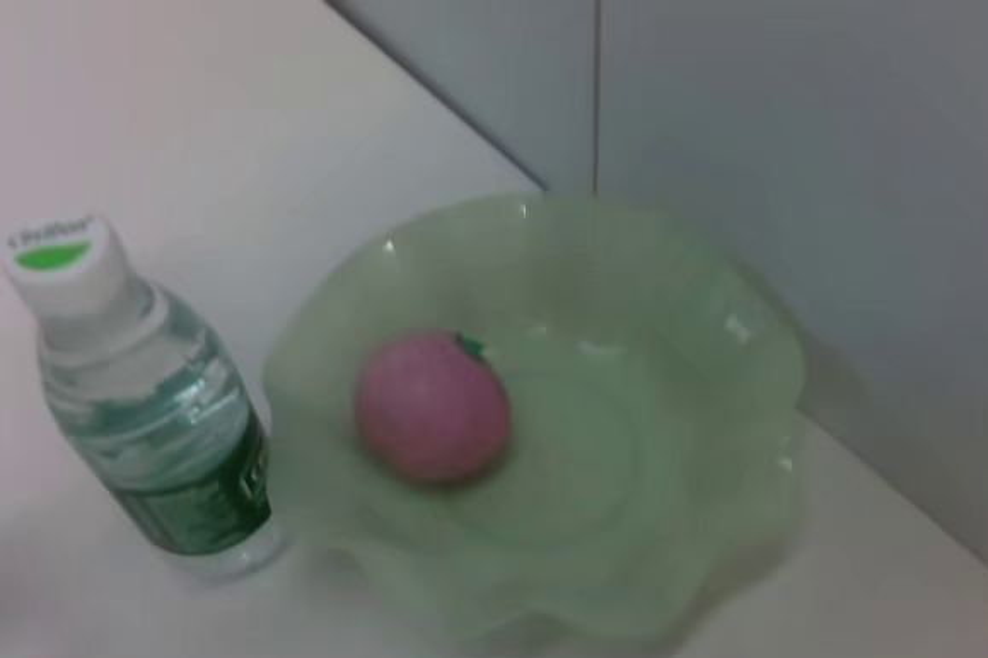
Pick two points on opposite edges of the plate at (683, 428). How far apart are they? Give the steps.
Physical size ≈ 20.8 cm
Edges: (272, 411), (794, 424)
Size in the image = √((794 - 272)² + (424 - 411)²) = 522 px
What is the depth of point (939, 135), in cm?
32.4
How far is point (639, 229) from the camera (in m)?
0.46
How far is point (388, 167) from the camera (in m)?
0.56
